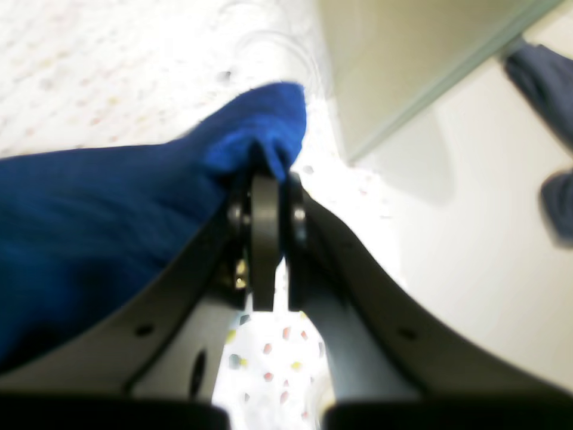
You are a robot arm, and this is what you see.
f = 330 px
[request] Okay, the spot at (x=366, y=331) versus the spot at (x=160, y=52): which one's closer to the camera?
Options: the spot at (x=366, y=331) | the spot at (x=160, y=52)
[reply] the spot at (x=366, y=331)
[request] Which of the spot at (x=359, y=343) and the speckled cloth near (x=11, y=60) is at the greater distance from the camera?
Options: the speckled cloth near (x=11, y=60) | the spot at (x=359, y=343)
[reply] the speckled cloth near (x=11, y=60)
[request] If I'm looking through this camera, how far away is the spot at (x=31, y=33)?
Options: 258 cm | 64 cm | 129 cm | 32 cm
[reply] 32 cm
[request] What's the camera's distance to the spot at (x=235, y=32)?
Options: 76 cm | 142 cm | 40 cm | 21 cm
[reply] 40 cm
